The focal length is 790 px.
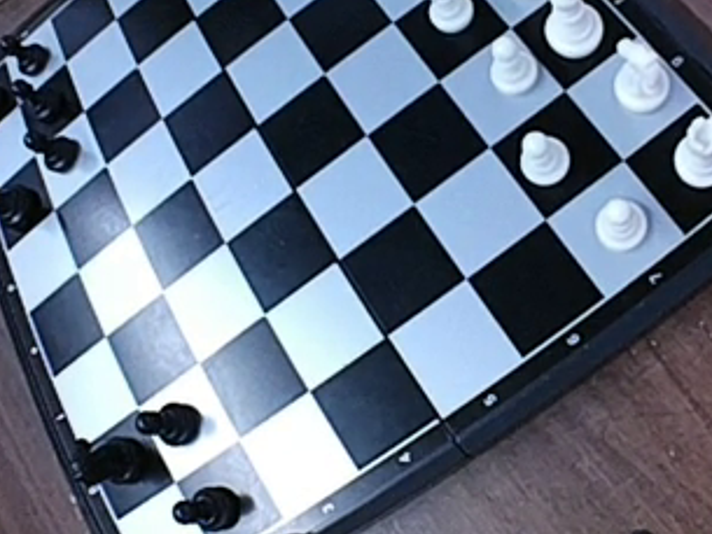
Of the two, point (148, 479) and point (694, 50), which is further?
point (148, 479)

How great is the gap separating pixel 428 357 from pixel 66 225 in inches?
6.46

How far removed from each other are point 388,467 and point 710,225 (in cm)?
12.6

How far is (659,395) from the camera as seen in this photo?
0.782 feet

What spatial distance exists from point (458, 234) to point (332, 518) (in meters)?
0.103

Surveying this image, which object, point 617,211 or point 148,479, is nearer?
point 617,211

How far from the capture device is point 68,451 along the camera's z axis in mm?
296

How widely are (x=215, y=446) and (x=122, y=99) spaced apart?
0.487ft

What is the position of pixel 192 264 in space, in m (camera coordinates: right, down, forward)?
(-0.060, 0.000, 0.290)

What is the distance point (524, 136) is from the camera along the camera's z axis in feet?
0.832

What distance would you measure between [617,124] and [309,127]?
0.109 meters

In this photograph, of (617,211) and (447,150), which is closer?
(617,211)

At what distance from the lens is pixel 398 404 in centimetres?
25.3

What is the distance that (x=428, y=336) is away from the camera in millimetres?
253

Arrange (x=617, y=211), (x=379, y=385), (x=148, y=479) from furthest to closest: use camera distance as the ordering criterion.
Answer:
1. (x=148, y=479)
2. (x=379, y=385)
3. (x=617, y=211)

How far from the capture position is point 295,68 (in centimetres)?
29.2

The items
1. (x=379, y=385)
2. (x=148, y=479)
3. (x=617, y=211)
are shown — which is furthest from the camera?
(x=148, y=479)

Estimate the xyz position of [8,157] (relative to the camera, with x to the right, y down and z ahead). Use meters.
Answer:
(-0.161, -0.045, 0.340)

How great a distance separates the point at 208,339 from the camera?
0.924 ft

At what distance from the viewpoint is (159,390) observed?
0.285 m

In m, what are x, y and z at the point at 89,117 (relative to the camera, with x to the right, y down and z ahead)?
(-0.115, -0.061, 0.325)

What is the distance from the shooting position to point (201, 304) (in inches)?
11.24

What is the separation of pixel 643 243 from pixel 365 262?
0.091 metres
